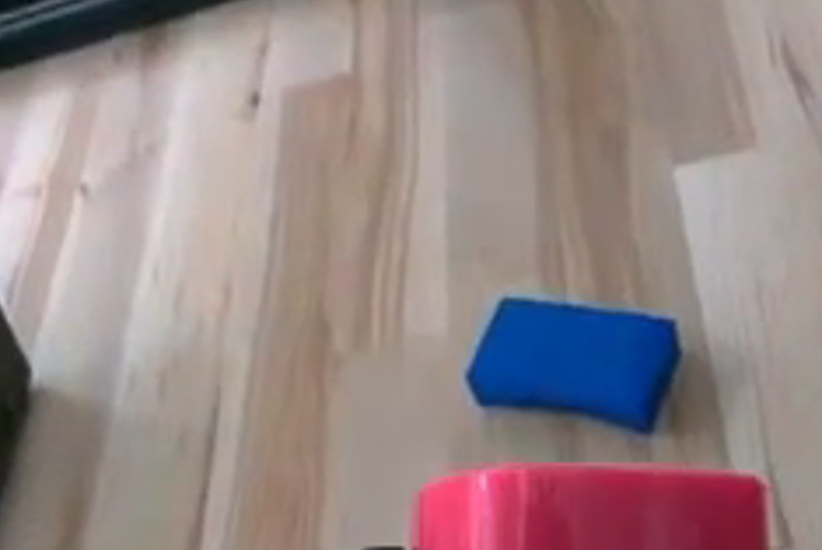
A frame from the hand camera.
Grasp planning: width of the blue block at (571, 355)? [cm] Number only. -> 3.4
The blue block at (571, 355) — real length? [cm] Number only. -> 6.3
